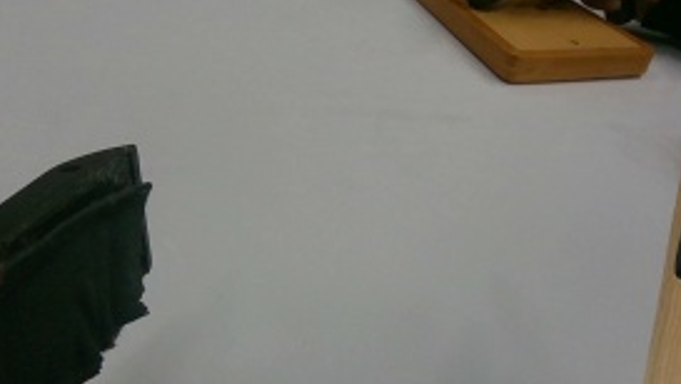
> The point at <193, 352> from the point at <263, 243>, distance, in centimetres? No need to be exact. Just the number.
5
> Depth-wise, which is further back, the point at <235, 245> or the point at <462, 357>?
point at <235, 245>
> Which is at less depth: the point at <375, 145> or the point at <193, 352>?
point at <193, 352>
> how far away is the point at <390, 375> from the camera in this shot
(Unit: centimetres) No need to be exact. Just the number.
18
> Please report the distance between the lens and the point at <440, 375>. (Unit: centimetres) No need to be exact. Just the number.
18
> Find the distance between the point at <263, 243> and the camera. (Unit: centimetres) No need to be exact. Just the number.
22
